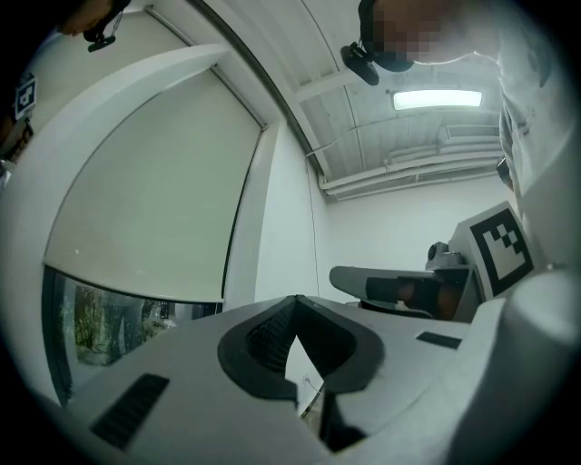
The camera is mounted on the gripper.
- What margin of depth does the point at 306,224 have over the point at 243,169 (inches)? Round it. Answer in JSON.
- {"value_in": 12}
- Distance from camera: which is greater, the point at 238,234 or the point at 340,311? Answer in JSON.
- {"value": "point at 238,234"}
- Tell me which of the point at 329,163 and the point at 249,151 sits nearer to the lens. Answer in JSON.
- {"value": "point at 249,151"}
- distance camera the point at 413,230
Use inches. Round it. Answer in JSON.
- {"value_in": 58}
- Any idea how far the point at 249,151 is from the point at 306,224 (inches)? Round it. Answer in JSON.
- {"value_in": 30}
